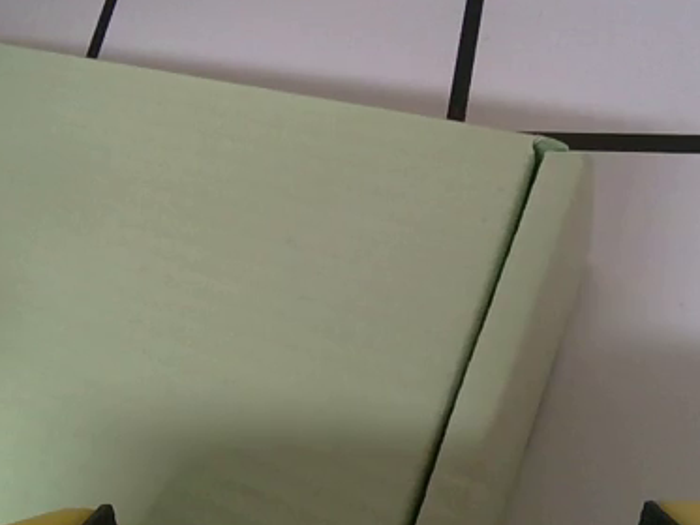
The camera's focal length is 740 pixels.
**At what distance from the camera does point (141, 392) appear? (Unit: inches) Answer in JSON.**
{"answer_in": 4.2}

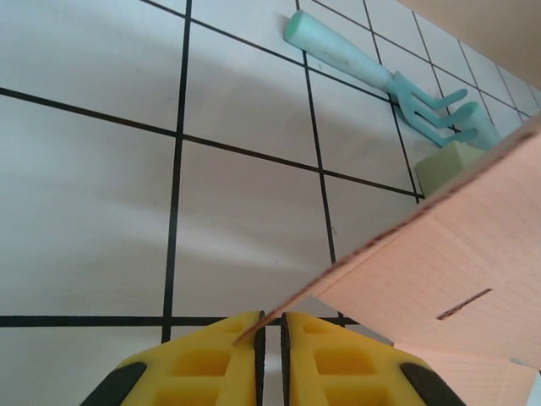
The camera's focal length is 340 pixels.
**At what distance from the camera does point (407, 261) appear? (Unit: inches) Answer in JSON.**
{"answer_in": 3.1}

